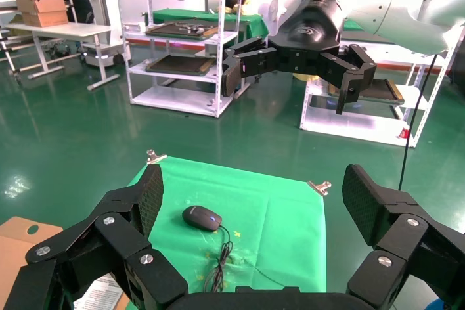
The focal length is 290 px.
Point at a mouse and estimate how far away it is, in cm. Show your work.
Position in the image: (198, 216)
Opposite edges: (184, 210), (219, 225)
Span in the image = sqrt((219 - 184)**2 + (225 - 210)**2) = 38 px
True span ~ 9.8 cm
Distance from the camera = focal length * true span / span in the image = 290 * 9.8 / 38 = 74.8 cm
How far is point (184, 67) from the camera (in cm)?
274.1
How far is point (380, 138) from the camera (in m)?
2.449
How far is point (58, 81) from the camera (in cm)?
336.3
